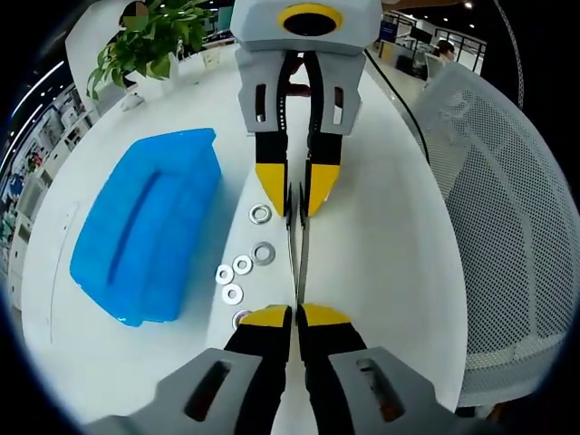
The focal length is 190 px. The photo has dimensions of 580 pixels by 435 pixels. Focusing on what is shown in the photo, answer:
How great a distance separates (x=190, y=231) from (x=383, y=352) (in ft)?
0.493

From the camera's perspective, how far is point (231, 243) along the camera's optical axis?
0.149 meters

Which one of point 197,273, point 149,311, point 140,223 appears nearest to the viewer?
point 149,311

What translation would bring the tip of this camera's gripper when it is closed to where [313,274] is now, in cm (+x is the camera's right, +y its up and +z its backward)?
(1.1, 1.7, -2.1)

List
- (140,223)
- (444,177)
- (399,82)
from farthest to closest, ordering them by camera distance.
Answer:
(399,82), (444,177), (140,223)

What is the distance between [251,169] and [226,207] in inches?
1.98

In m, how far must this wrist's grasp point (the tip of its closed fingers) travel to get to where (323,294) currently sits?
0.022

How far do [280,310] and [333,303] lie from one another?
0.144ft

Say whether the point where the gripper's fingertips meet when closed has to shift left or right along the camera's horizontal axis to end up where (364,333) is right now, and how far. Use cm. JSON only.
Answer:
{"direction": "right", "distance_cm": 4.7}

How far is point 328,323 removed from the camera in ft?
0.266

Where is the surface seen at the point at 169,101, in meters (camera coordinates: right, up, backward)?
(-0.308, 0.289, -0.335)

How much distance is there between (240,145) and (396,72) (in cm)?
464.0

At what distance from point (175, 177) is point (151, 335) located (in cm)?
16.9

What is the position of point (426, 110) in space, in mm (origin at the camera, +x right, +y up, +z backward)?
(221, 181, -225)

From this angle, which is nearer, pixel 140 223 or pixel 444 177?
pixel 140 223

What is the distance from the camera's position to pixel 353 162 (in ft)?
0.650

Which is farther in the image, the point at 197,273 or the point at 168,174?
the point at 168,174

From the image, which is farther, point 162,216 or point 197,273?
point 162,216

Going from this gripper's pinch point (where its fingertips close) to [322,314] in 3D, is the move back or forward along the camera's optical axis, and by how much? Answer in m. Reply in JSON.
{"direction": "back", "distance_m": 0.021}

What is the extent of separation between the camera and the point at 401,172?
0.193 m

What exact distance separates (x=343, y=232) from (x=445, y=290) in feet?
0.372

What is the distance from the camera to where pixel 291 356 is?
4.15 inches

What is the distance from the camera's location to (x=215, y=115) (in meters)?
0.263

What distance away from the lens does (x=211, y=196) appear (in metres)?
0.171

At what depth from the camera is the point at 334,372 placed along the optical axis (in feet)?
0.148

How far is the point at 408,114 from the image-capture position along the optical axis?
259 millimetres

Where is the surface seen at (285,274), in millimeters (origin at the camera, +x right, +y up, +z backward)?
(-7, -41, -137)
